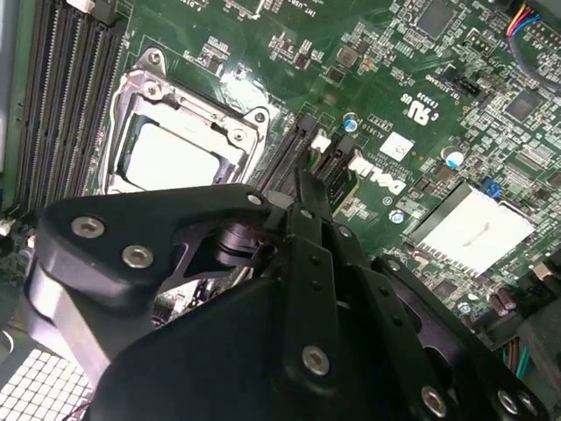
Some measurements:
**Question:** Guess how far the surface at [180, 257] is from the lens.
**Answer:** 96 mm.

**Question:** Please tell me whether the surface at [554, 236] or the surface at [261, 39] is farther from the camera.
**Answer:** The surface at [554, 236].

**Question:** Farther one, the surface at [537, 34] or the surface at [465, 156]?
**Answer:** The surface at [465, 156].

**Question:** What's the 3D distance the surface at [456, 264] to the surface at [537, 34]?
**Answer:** 124 mm.

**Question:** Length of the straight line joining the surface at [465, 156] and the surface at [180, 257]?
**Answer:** 148 mm.

